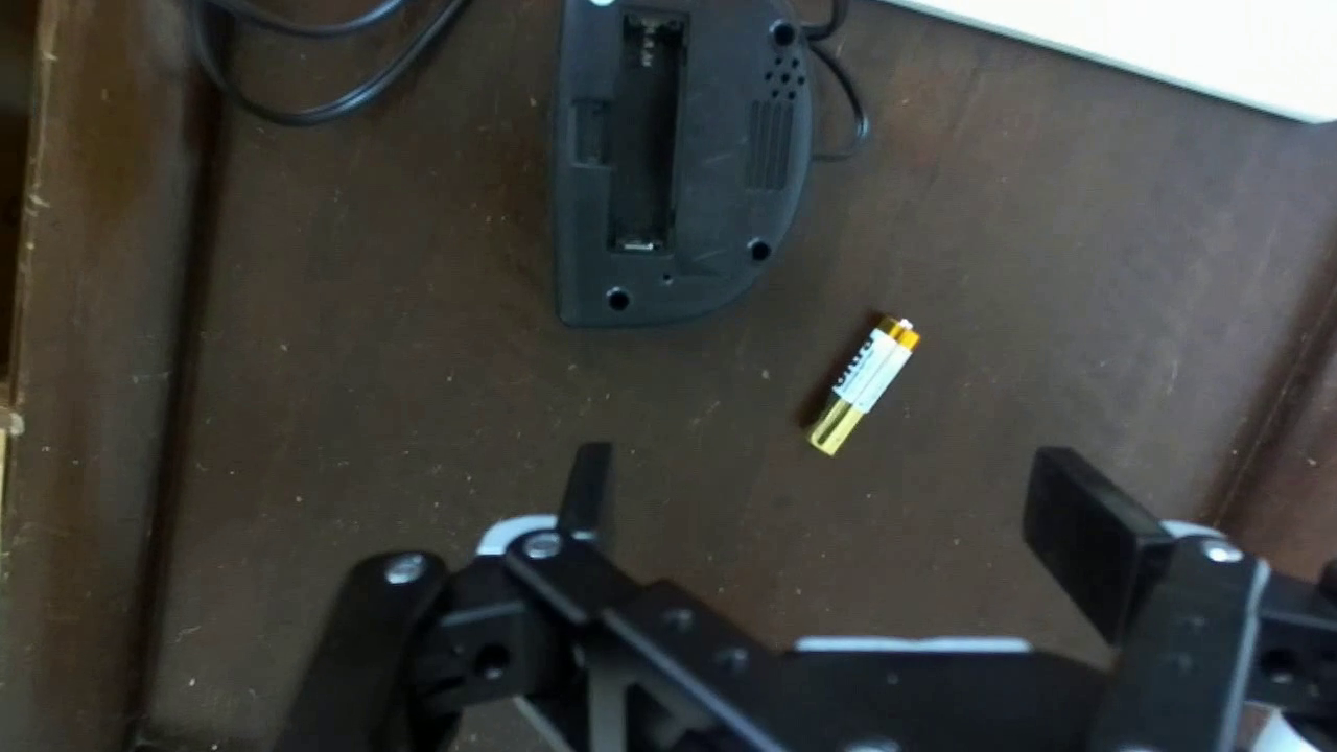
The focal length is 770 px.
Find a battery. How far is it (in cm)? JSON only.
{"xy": [874, 367], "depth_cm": 24.8}
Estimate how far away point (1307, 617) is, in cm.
11.1
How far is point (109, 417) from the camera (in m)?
0.225
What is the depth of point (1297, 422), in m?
0.277
